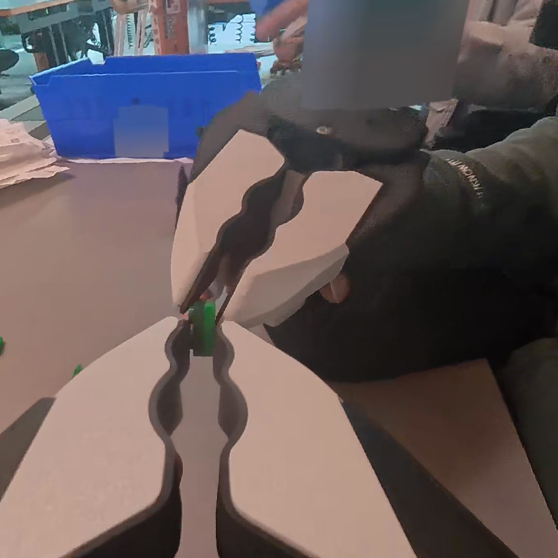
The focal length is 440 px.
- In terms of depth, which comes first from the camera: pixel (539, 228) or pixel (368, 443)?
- Pixel (368, 443) is nearer the lens.
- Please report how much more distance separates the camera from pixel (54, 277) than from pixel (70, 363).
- 8.9cm behind.
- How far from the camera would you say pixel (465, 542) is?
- Roughly 6.6cm.
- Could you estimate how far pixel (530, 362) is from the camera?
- It's roughly 27.1cm from the lens.
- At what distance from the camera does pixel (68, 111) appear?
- About 61.1cm from the camera.
